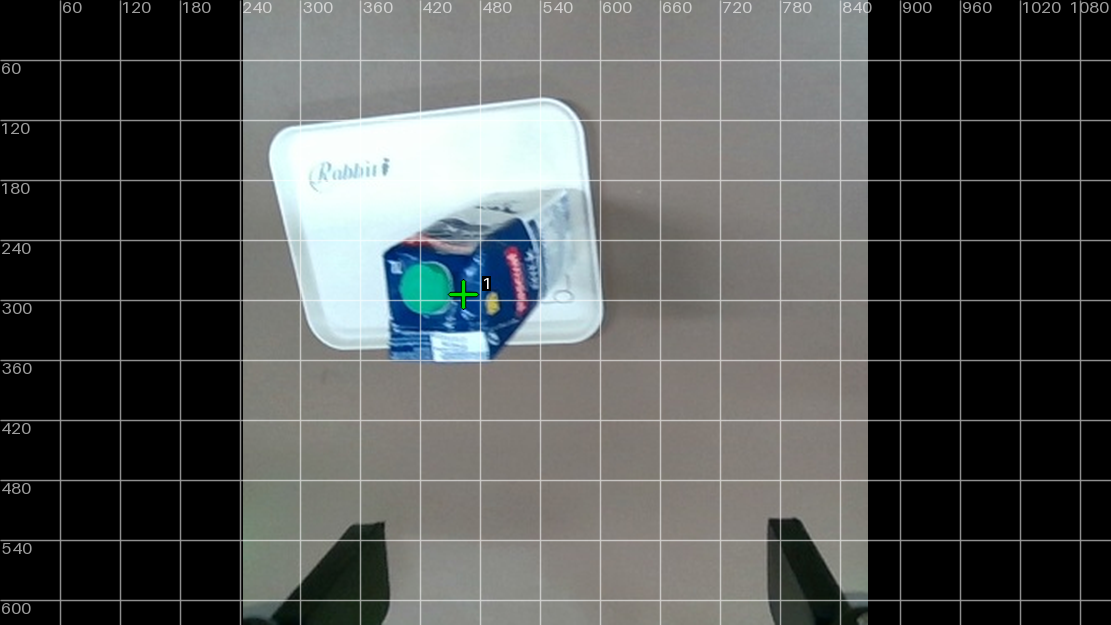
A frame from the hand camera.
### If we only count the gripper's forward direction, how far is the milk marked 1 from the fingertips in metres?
0.233m.

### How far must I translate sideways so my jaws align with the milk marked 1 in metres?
0.082m to the left.

